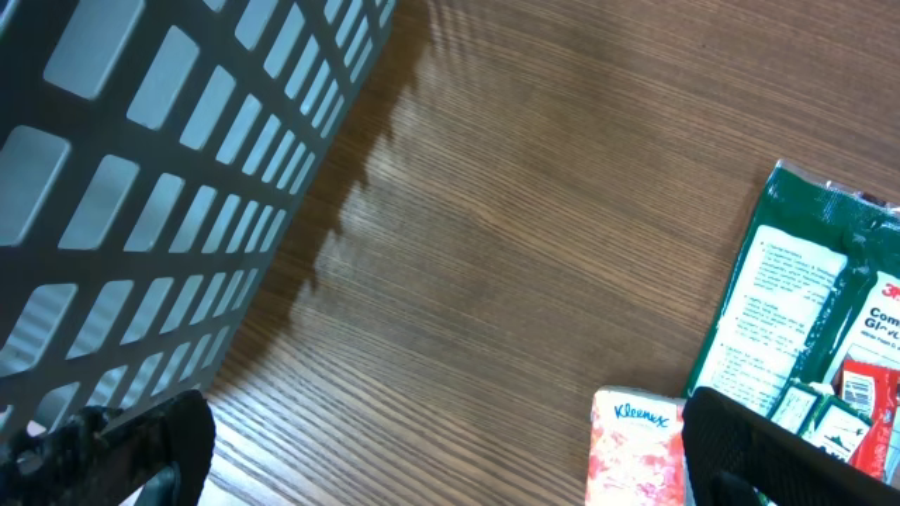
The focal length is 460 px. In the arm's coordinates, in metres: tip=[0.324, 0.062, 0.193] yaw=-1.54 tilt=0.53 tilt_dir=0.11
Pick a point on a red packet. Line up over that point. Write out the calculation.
Red packet: at (869, 380)
Where the gripper would land: (463, 329)
Error right in the picture ≈ 0.240 m
Error up in the picture ≈ -0.024 m
Picture right, in the arm's axes = (cos(yaw), sin(yaw)) = (cos(-1.54), sin(-1.54)) = (0.031, -1.000)
Picture up, in the arm's axes = (-sin(yaw), cos(yaw)) = (1.000, 0.031)
Move = error right × picture right + error up × picture up = 0.240 × (0.031, -1.000) + (-0.024) × (1.000, 0.031) = (-0.017, -0.241) m
New position = tip + move = (0.324, 0.062) + (-0.017, -0.241) = (0.307, -0.179) m
Length of the move = √((-0.017)² + (-0.241)²) = 0.242 m
Lined up already (within 0.02 m)? 0.242 ≥ 0.02, so no
